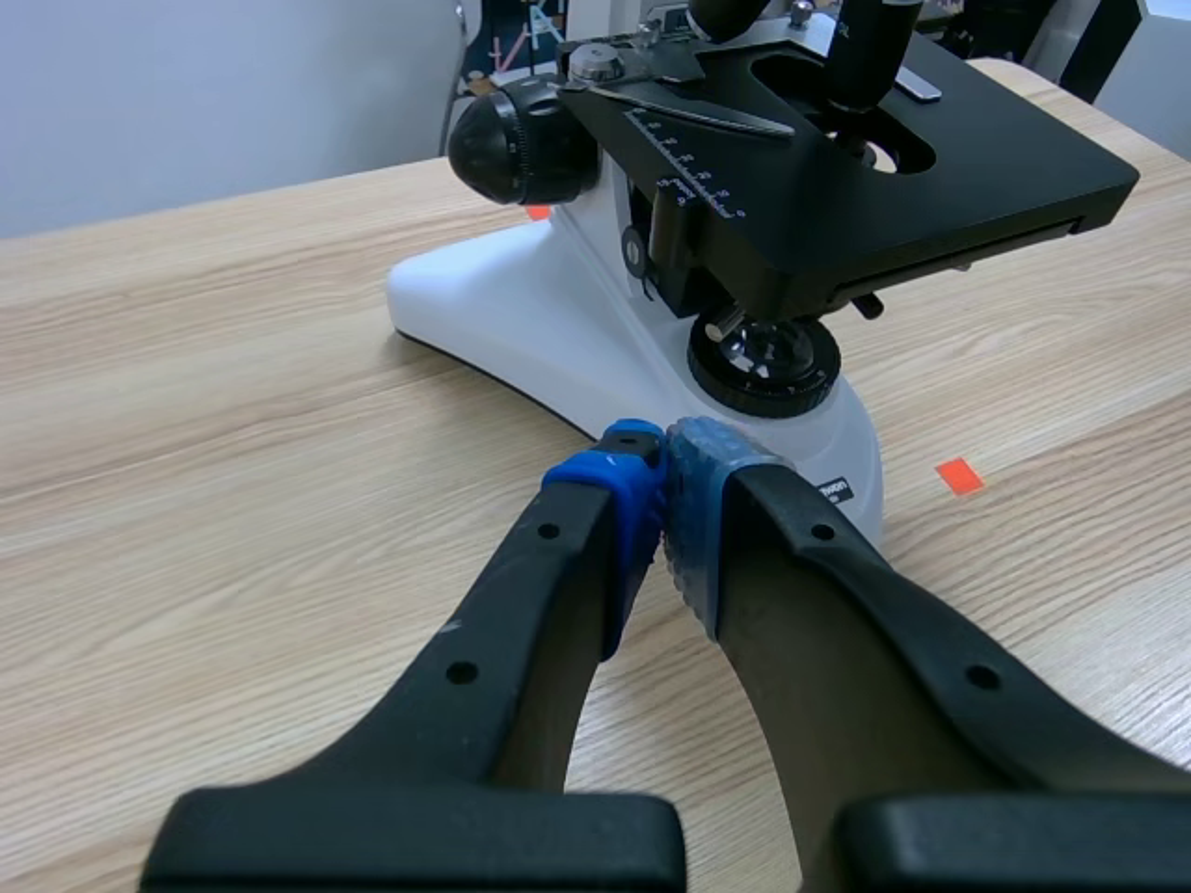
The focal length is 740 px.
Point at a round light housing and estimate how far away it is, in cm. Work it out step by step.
Position in the image: (767, 365)
Endpoints: (689, 367), (837, 370)
Size in pixels = √((837 - 689)² + (370 - 367)²) = 148 px
Actual size ≈ 6.2 cm
Depth = focal length · actual size / size in pixels = 740 · 6.2 / 148 = 31.0 cm
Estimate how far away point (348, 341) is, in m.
0.421
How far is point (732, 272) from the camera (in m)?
0.209
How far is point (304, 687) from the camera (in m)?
0.295
